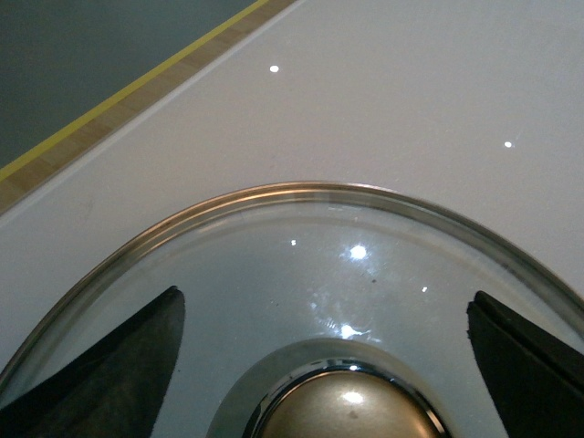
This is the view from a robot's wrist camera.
What distance is the spot at 448,261 from the camera at? A rough figure will do. Tell me briefly.

Somewhere near 17 centimeters.

i need the depth for the spot at 394,67
A rough figure will do. Tell me briefly.

It's about 28 centimeters away.

is the spot at 248,208 further away than 10 centimeters from cam
Return a boolean.

True

Is the distance from the camera to the spot at 363,84 smaller than the distance from the camera to the spot at 255,223? Return a boolean.

False

Of the two, the spot at 376,126 and the spot at 166,210, which one is farther back? Tell me briefly.

The more distant is the spot at 376,126.

